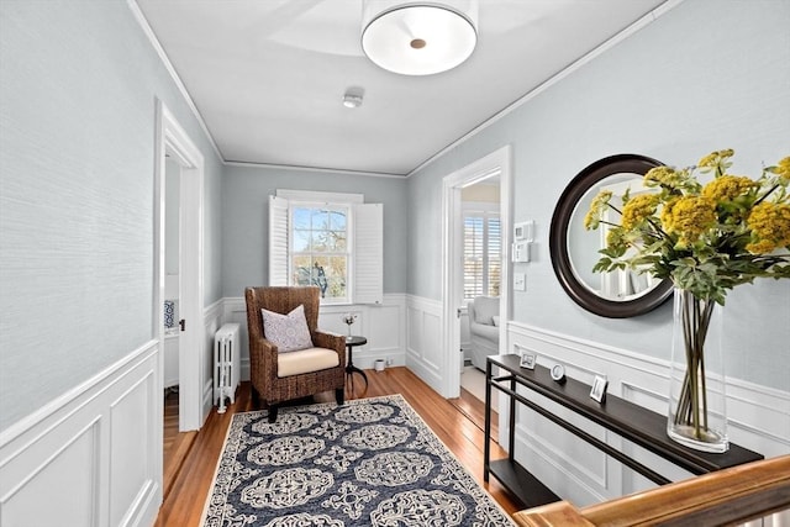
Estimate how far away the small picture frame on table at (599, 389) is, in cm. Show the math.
Edges: (602, 376), (596, 401)
True size ≈ 12.1 cm
Size in pixels = √((602 - 596)² + (401 - 376)²) = 26 px
Focal length ≈ 380 px
Distance from the camera = focal length · true size / size in pixels = 380 · 12.1 / 26 = 176.8 cm
